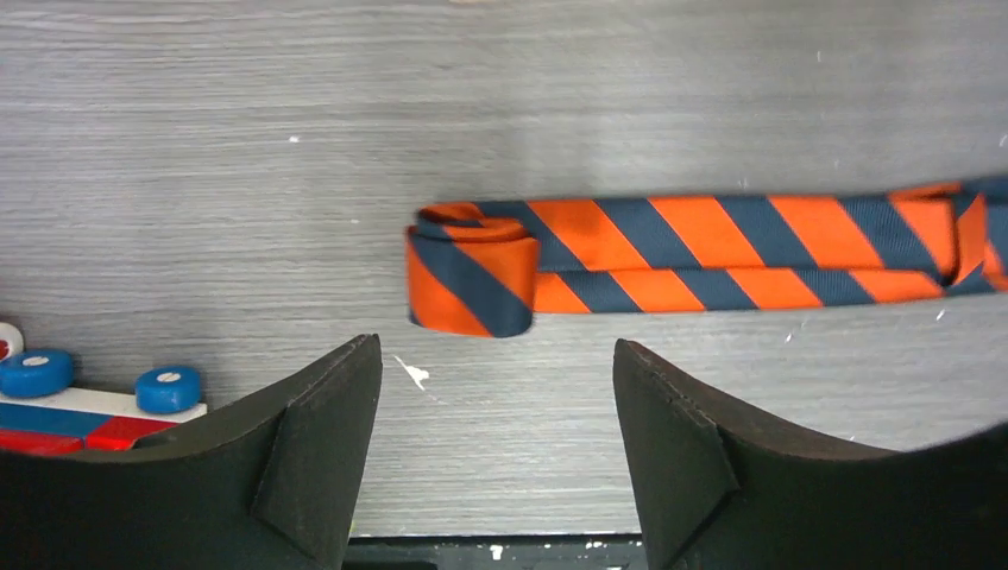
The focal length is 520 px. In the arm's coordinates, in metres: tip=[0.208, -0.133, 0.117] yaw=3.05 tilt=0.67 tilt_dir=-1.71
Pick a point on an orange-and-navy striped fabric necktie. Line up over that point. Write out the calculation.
Orange-and-navy striped fabric necktie: at (509, 260)
Spot straight below the gripper: (491, 302)
Gap right in the image ≈ 0.007 m
Gap up in the image ≈ 0.017 m
Image right, in the arm's axes = (cos(yaw), sin(yaw)) = (cos(3.05), sin(3.05)) = (-0.996, 0.091)
Image up, in the arm's axes = (-sin(yaw), cos(yaw)) = (-0.091, -0.996)
Move = gap right × image right + gap up × image up = 0.007 × (-0.996, 0.091) + 0.017 × (-0.091, -0.996) = (-0.009, -0.016) m
New position = tip + move = (0.208, -0.133) + (-0.009, -0.016) = (0.199, -0.149) m
Length of the move = √((-0.009)² + (-0.016)²) = 0.018 m
Lined up already (within 0.02 m)? 0.018 < 0.02, so yes
